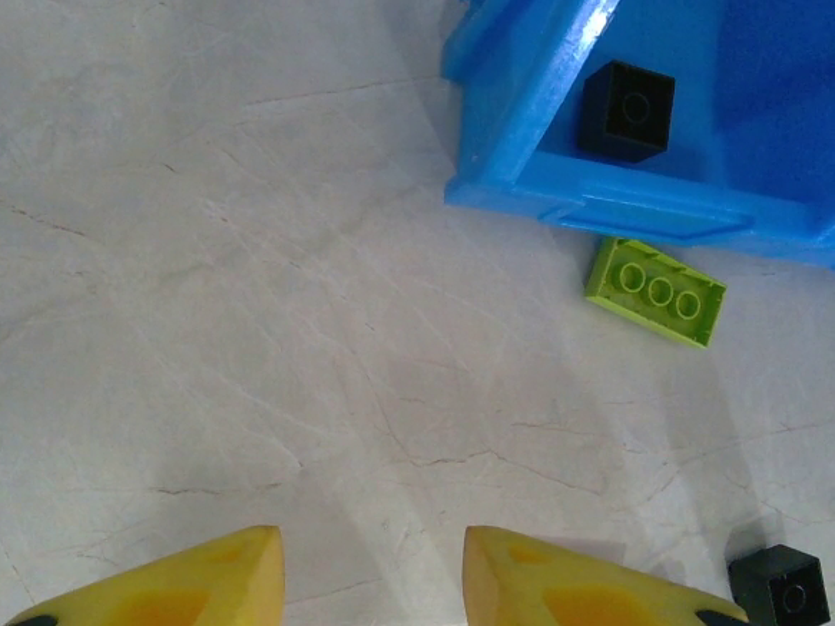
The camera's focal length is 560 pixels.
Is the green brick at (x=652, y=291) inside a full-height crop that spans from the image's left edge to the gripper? no
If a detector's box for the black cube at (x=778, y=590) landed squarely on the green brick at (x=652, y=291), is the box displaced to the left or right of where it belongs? left
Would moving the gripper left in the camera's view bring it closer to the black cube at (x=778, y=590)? no
